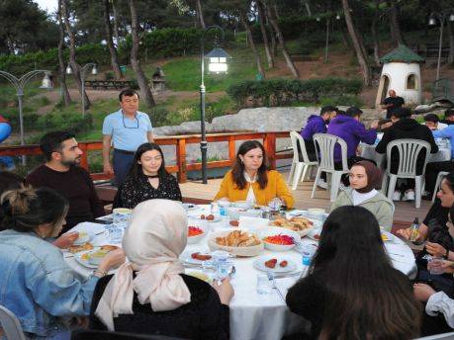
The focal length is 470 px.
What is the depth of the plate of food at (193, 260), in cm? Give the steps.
Edge pixels: (180, 258), (212, 258)
Real span ~ 17.0 cm
Span in pixels = 212 - 180 = 32 px
Depth = focal length * real span / span in pixels = 470 * 17.0 / 32 = 249.7 cm
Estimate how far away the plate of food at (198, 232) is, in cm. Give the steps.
Edge pixels: (197, 219), (197, 243)
Real span ~ 14.8 cm
Span in pixels = 243 - 219 = 24 px
Depth = focal length * real span / span in pixels = 470 * 14.8 / 24 = 289.8 cm
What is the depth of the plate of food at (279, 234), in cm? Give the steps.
Edge pixels: (260, 237), (300, 237)
Real span ~ 22.9 cm
Span in pixels = 300 - 260 = 40 px
Depth = focal length * real span / span in pixels = 470 * 22.9 / 40 = 269.1 cm
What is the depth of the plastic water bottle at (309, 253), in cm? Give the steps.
Edge pixels: (310, 243), (305, 266)
Real span ~ 12.2 cm
Span in pixels = sqrt((310 - 305)**2 + (266 - 243)**2) = 24 px
Depth = focal length * real span / span in pixels = 470 * 12.2 / 24 = 238.9 cm
